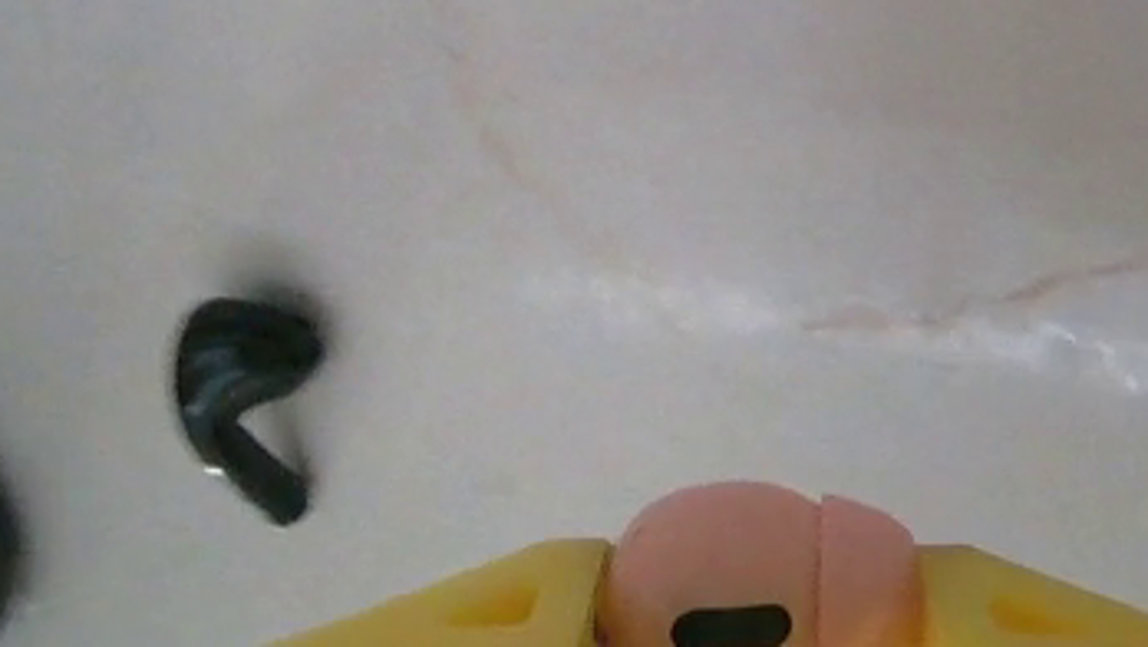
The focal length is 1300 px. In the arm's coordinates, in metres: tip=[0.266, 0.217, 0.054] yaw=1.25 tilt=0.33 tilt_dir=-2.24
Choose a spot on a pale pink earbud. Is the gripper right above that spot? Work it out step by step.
Pale pink earbud: pixel (727, 592)
Where the gripper would land: (767, 610)
Error right in the image ≈ 0.002 m
Error up in the image ≈ 0.011 m
Image right, in the arm's axes = (cos(yaw), sin(yaw)) = (cos(1.25), sin(1.25)) = (0.315, 0.949)
Image up, in the arm's axes = (-sin(yaw), cos(yaw)) = (-0.949, 0.315)
Move = error right × image right + error up × image up = 0.002 × (0.315, 0.949) + 0.011 × (-0.949, 0.315) = (-0.010, 0.005) m
New position = tip + move = (0.266, 0.217) + (-0.010, 0.005) = (0.256, 0.222) m
Distance to move = √((-0.010)² + 0.005²) = 0.011 m
Lined up (within 0.02 m)? 0.011 < 0.02, so yes
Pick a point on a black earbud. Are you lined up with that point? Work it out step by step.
Black earbud: pixel (245, 394)
Where the gripper would land: (767, 610)
Error right in the image ≈ -0.073 m
Error up in the image ≈ -0.015 m, after correcting for the viewing angle (in raw pixels, the point is above the landing spot)
Image right, in the arm's axes = (cos(yaw), sin(yaw)) = (cos(1.25), sin(1.25)) = (0.315, 0.949)
Image up, in the arm's axes = (-sin(yaw), cos(yaw)) = (-0.949, 0.315)
Move = error right × image right + error up × image up = -0.073 × (0.315, 0.949) + (-0.015) × (-0.949, 0.315) = (-0.009, -0.074) m
New position = tip + move = (0.266, 0.217) + (-0.009, -0.074) = (0.257, 0.143) m
Distance to move = √((-0.009)² + (-0.074)²) = 0.075 m
Lined up (within 0.02 m)? 0.075 ≥ 0.02, so no
